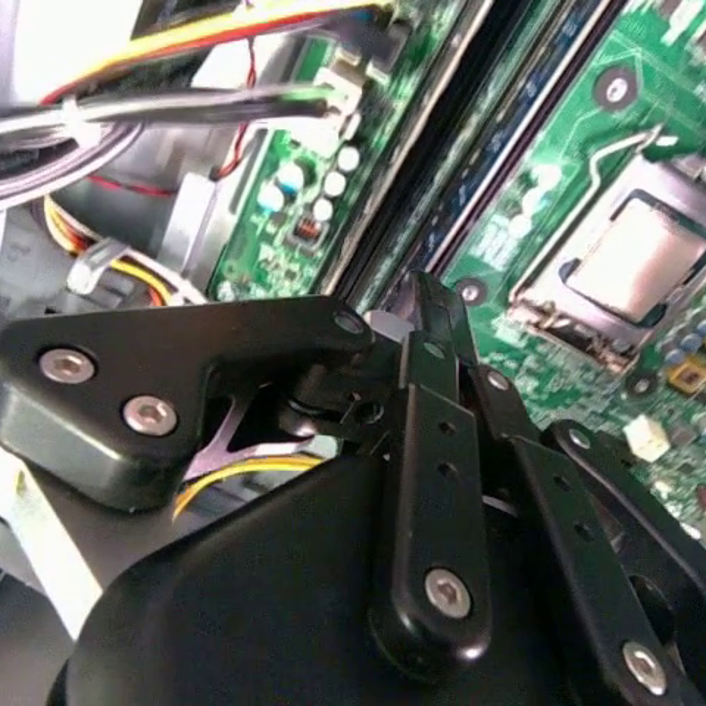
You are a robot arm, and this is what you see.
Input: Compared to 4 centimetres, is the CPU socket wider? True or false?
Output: True
